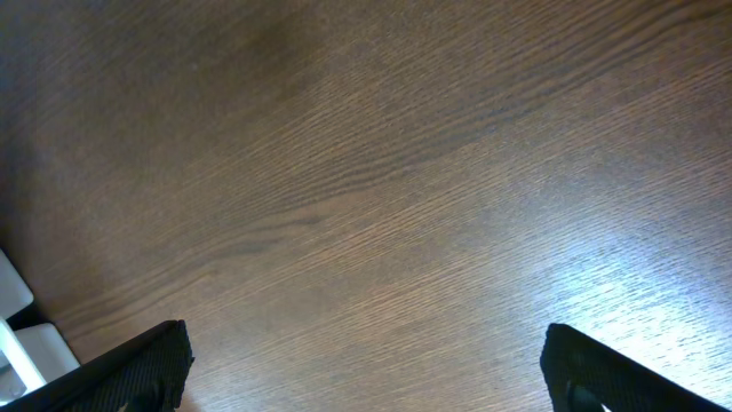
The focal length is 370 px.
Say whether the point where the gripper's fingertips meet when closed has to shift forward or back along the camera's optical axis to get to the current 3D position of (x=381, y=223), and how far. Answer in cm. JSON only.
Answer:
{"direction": "forward", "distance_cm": 17.1}

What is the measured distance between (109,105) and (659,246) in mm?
405

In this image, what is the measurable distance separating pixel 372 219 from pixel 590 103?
158mm

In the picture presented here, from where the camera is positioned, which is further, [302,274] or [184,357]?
[302,274]

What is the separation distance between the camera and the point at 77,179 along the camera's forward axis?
303 mm

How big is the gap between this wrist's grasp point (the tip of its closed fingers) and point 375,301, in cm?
18.6

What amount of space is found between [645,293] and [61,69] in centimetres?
45.6

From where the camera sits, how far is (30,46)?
11.36 inches

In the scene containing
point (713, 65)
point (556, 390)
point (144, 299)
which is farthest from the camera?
point (144, 299)

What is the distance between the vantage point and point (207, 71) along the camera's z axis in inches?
10.54

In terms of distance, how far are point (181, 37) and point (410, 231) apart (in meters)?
0.216

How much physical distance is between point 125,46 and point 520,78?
0.284 meters

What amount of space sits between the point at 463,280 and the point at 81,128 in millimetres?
319

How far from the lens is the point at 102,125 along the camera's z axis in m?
0.290

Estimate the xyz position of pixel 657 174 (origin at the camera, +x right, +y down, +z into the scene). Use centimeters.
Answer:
(18.4, -1.9, 23.0)

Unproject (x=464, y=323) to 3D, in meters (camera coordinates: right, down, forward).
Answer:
(0.074, 0.086, 0.268)

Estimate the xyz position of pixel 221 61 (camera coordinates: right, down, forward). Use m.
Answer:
(-0.101, -0.103, 0.265)

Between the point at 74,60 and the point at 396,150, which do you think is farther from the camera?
the point at 74,60

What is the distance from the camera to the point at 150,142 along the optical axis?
0.936ft

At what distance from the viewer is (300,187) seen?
27.1 cm

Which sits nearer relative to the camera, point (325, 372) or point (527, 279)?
point (527, 279)

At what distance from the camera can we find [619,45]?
0.221 metres

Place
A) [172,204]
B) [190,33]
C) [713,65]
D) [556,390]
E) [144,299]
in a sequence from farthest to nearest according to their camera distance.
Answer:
[144,299] → [172,204] → [190,33] → [713,65] → [556,390]

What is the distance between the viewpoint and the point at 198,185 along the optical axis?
285 mm

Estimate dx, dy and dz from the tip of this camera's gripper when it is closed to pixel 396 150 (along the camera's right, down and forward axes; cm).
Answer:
(2.3, -7.2, 16.0)

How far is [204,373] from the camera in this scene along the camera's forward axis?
315mm

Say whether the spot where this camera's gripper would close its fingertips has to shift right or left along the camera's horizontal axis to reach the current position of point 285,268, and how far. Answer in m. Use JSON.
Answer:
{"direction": "left", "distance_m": 0.059}
